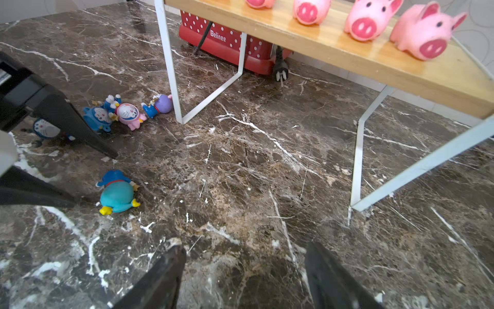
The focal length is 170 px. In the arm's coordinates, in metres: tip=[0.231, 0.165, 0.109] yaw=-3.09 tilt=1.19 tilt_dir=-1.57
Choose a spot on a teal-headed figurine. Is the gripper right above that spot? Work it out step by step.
Teal-headed figurine: pixel (117, 192)
Spot straight below the gripper: (233, 279)
Error right in the image ≈ -0.128 m
Error up in the image ≈ 0.064 m
Image right, in the arm's axes = (cos(yaw), sin(yaw)) = (cos(-3.09), sin(-3.09)) = (-0.999, -0.052)
Image up, in the arm's axes = (-sin(yaw), cos(yaw)) = (0.052, -0.999)
Move = error right * image right + error up * image up = -0.128 * (-0.999, -0.052) + 0.064 * (0.052, -0.999) = (0.131, -0.057) m
Goal = tip + move = (0.231, 0.165) + (0.131, -0.057) = (0.362, 0.108) m
Length of the move = sqrt(0.131^2 + (-0.057)^2) = 0.143 m
Lined up (within 0.02 m)? 0.143 >= 0.02, so no
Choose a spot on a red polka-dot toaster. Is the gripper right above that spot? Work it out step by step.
Red polka-dot toaster: pixel (227, 45)
Spot straight below the gripper: (233, 279)
Error right in the image ≈ -0.043 m
Error up in the image ≈ 0.407 m
Image right, in the arm's axes = (cos(yaw), sin(yaw)) = (cos(-3.09), sin(-3.09)) = (-0.999, -0.052)
Image up, in the arm's axes = (-sin(yaw), cos(yaw)) = (0.052, -0.999)
Move = error right * image right + error up * image up = -0.043 * (-0.999, -0.052) + 0.407 * (0.052, -0.999) = (0.064, -0.404) m
Goal = tip + move = (0.231, 0.165) + (0.064, -0.404) = (0.295, -0.239) m
Length of the move = sqrt(0.064^2 + (-0.404)^2) = 0.409 m
Lined up (within 0.02 m)? 0.409 >= 0.02, so no
